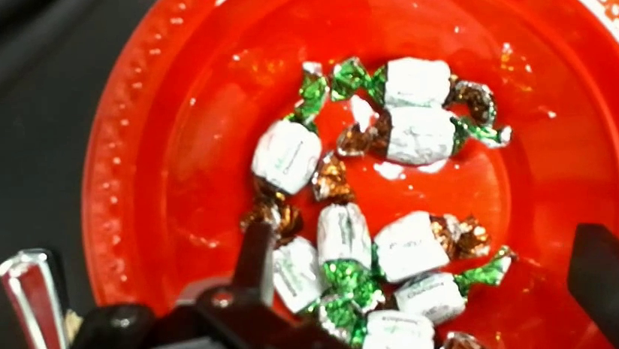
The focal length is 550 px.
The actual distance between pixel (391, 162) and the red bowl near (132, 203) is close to 0.090 meters.
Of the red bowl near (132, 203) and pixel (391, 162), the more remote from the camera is pixel (391, 162).
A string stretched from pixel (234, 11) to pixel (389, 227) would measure 0.088 meters.
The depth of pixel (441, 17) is 0.181 meters.
